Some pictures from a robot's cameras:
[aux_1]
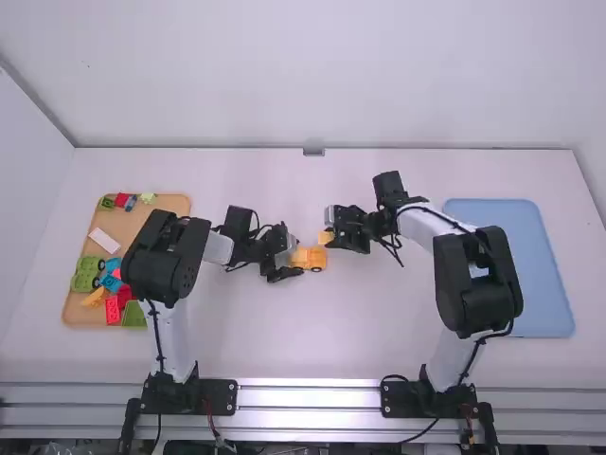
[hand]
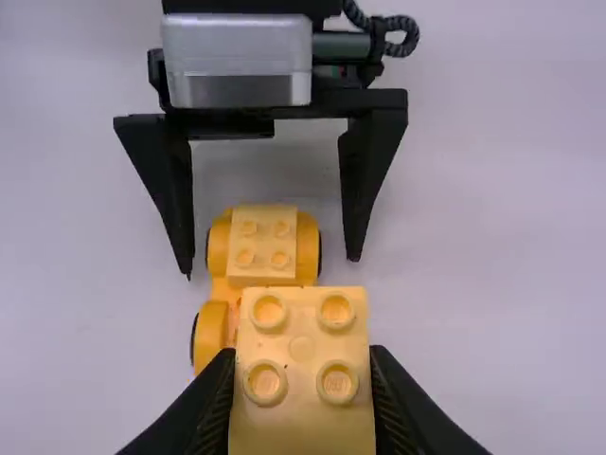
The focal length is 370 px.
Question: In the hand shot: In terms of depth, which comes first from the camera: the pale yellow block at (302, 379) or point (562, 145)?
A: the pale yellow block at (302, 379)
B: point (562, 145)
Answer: A

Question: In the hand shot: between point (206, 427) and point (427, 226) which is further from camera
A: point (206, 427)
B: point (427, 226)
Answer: B

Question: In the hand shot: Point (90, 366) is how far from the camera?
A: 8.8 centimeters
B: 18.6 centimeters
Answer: B

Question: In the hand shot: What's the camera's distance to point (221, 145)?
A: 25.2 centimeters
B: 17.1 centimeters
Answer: A

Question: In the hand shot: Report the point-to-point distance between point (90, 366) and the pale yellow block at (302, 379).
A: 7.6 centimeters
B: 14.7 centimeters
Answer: B

